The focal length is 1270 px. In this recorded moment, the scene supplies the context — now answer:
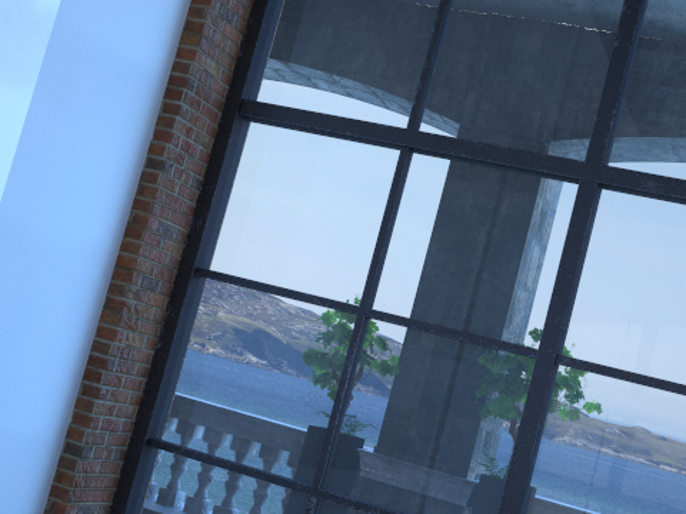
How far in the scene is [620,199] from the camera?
5.49m

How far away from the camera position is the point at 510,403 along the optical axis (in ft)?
18.0

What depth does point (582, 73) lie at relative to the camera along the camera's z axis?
222 inches

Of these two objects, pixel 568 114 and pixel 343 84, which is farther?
pixel 343 84

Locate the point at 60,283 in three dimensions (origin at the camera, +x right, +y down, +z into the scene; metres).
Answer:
(-1.19, 0.11, 5.32)

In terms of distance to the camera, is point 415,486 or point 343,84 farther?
point 343,84

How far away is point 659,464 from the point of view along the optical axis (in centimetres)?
525

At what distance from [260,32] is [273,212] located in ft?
2.91

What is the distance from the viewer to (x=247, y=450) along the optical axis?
5.84 metres

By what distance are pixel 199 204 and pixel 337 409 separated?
1.20 m

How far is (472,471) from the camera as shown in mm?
5492

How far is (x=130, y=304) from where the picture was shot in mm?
5690

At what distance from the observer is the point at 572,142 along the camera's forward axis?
5605 mm

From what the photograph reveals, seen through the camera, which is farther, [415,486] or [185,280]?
[185,280]

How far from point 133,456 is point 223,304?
0.82 meters

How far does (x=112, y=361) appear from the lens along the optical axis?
5646mm

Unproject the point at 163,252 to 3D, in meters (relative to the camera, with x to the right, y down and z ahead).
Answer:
(-0.83, -0.02, 5.86)

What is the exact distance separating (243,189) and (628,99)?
1.85 m

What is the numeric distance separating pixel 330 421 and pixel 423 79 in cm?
163

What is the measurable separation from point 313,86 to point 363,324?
1197 millimetres

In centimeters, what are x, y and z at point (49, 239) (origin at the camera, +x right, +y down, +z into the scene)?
(-120, -7, 517)
